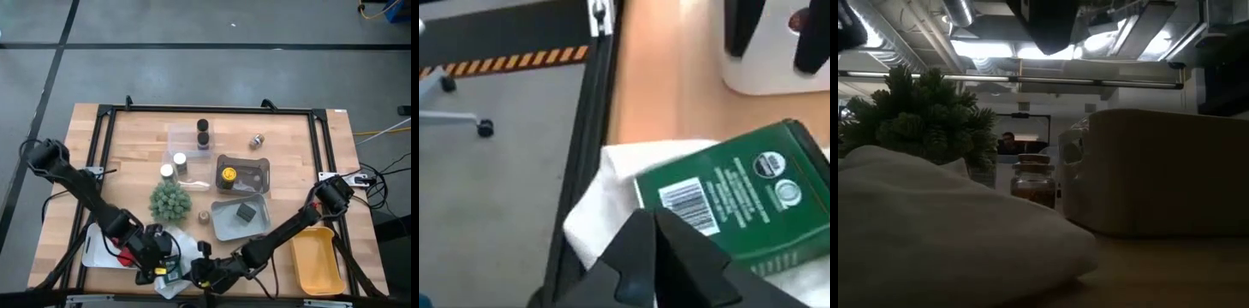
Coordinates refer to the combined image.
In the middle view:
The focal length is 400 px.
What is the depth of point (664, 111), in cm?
27.5
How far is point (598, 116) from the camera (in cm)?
28.4
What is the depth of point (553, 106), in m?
1.520
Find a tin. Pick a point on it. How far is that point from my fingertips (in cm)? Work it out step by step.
Where the fingertips would meet: pixel (649, 226), depth ≈ 10.9 cm
Tin: pixel (749, 199), depth ≈ 16.9 cm
Forward = object depth - fingertip depth = 16.9 - 10.9 = 6.0 cm
Right of the fingertips ≈ 4.8 cm
Down from the fingertips ≈ -0.1 cm
Total distance = √(forward² + right² + down²) = √(6.0² + 4.8² + (-0.1)²) = 7.7 cm
